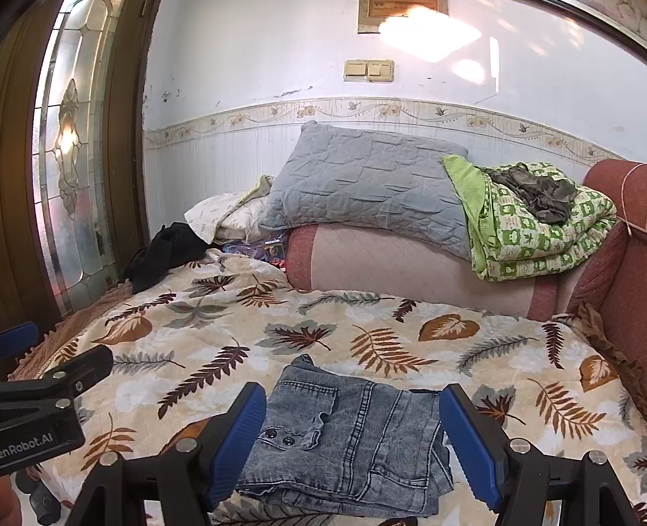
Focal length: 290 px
<question>Which of point 281,236 or the leaf-print blanket at 512,381 is the shorter distance from the camera?
A) the leaf-print blanket at 512,381
B) point 281,236</question>
<answer>A</answer>
<question>Please tell me the depth of point 174,326 as seen from the camera.
A) 27.3 centimetres
B) 59.6 centimetres</question>
<answer>B</answer>
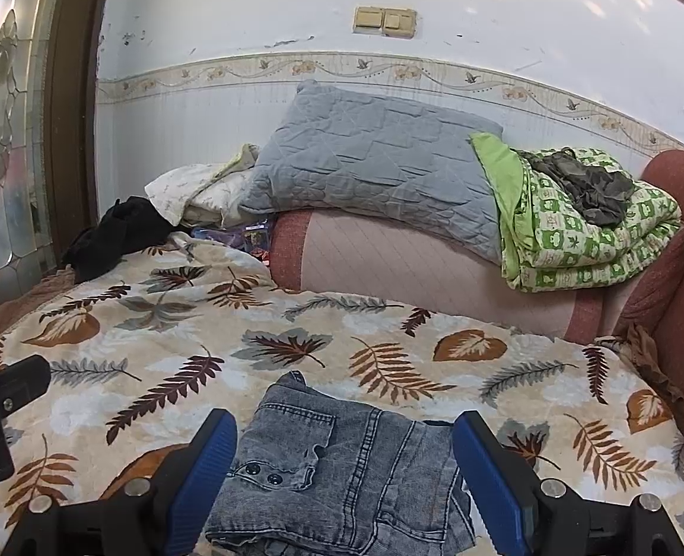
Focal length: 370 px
<question>Which of point 85,216 or the folded green patterned quilt at 591,236 is the shorter distance from the camera?
A) the folded green patterned quilt at 591,236
B) point 85,216</question>
<answer>A</answer>
<question>Please tell me the depth of the folded jeans at 353,479 as seen from the camera.
A) 56.1 centimetres
B) 30.9 centimetres
C) 17.0 centimetres</question>
<answer>B</answer>
